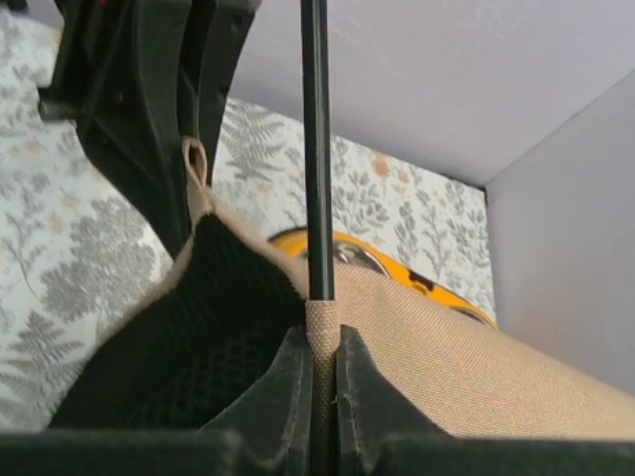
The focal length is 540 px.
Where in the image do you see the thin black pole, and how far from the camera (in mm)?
(315, 112), 126mm
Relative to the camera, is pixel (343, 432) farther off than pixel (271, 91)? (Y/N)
N
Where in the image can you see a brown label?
brown label not found
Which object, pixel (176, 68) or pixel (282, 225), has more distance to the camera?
pixel (282, 225)
